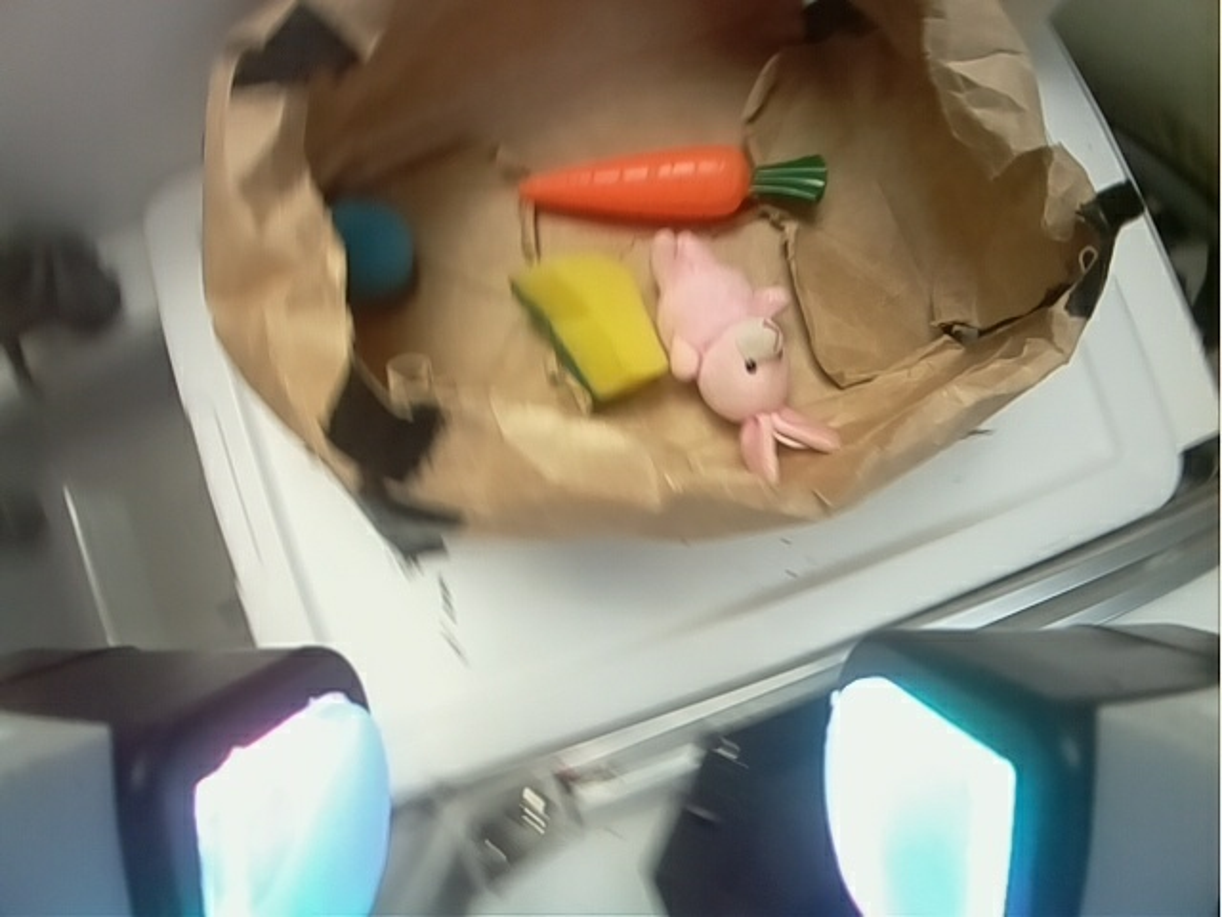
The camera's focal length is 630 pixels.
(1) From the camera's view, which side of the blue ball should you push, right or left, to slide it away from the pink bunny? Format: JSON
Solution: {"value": "right"}
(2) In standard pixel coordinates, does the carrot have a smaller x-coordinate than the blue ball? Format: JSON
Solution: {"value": "no"}
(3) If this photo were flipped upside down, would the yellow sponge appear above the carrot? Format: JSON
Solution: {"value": "yes"}
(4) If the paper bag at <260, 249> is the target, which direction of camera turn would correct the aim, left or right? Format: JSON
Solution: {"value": "left"}
